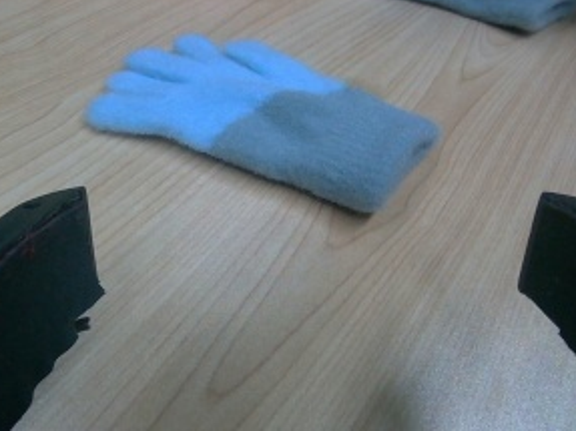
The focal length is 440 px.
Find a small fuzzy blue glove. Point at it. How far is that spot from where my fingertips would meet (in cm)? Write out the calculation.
Where the fingertips would meet: pixel (303, 219), depth: about 11.4 cm
Small fuzzy blue glove: pixel (235, 101), depth: about 17.7 cm
Forward = object depth - fingertip depth = 17.7 - 11.4 = 6.3 cm
Right of the fingertips: about -2.2 cm
Down from the fingertips: about -4.4 cm
Straight-line distance = sqrt(forward^2 + right^2 + down^2) = sqrt(6.3^2 + (-2.2)^2 + (-4.4)^2) = 8.0 cm
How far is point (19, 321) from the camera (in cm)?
6.4
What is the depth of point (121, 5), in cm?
24.9
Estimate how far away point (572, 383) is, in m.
0.12
